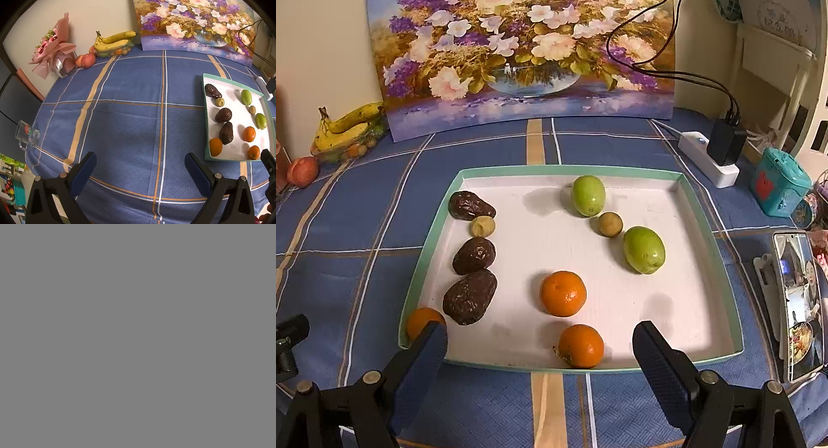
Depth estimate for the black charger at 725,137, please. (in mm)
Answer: 297mm.
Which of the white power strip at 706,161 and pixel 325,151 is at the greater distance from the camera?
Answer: Pixel 325,151.
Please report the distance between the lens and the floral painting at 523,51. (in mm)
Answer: 395mm.
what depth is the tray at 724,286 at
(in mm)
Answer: 203mm.
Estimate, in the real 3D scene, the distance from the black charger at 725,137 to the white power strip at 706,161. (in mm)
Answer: 58mm.
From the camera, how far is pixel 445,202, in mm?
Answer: 282mm.
